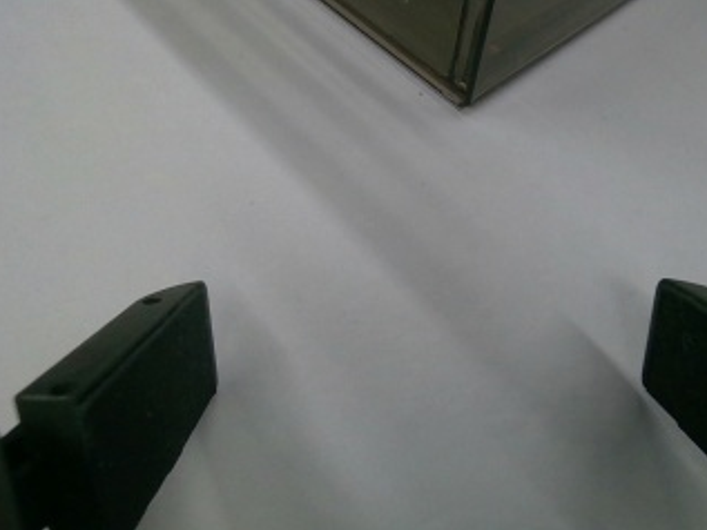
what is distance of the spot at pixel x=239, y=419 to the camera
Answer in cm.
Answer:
Around 10.0 centimetres
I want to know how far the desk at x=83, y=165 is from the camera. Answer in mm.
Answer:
Around 131 millimetres
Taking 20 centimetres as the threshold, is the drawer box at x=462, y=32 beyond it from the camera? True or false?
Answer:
False
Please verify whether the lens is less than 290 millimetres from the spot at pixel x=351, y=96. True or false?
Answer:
True
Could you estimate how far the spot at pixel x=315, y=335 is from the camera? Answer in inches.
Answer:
Around 4.3 inches
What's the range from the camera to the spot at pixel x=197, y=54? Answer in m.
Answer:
Around 0.150 metres
